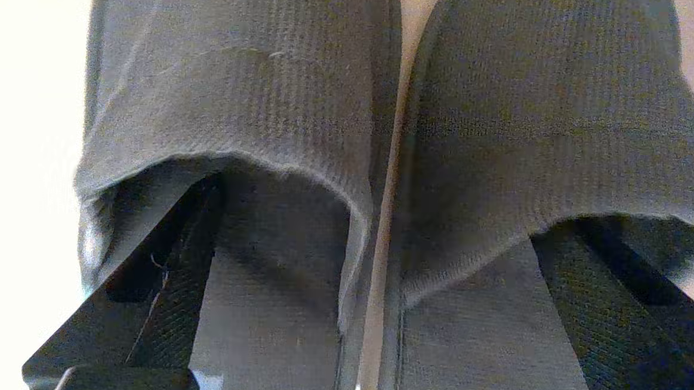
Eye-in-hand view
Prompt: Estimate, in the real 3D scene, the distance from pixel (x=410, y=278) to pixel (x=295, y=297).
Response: 4.0 cm

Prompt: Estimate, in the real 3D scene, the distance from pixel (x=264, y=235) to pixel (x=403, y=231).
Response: 4.8 cm

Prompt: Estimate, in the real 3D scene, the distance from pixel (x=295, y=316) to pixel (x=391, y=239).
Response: 4.2 cm

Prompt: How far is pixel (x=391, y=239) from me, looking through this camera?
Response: 13.6 cm

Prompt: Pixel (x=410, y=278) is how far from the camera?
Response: 13.3 cm

